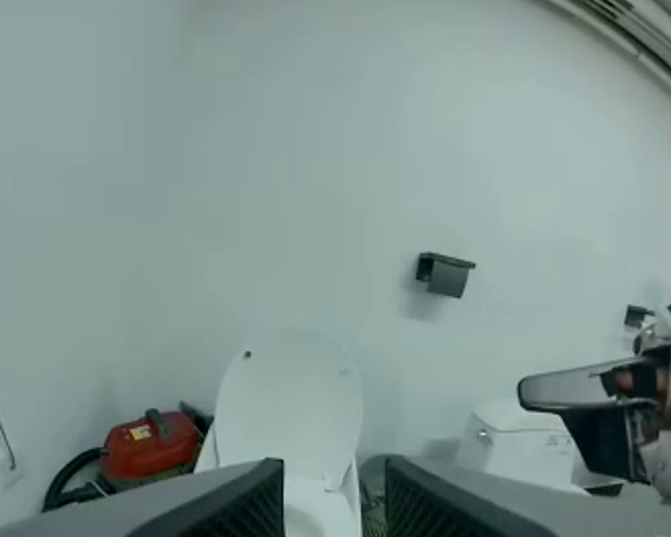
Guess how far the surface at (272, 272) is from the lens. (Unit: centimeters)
108.6
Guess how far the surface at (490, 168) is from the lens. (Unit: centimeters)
114.1
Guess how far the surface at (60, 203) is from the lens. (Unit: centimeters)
64.5
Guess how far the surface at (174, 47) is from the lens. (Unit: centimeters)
99.2
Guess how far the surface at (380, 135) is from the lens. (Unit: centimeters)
111.6
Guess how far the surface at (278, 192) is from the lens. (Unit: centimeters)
109.2
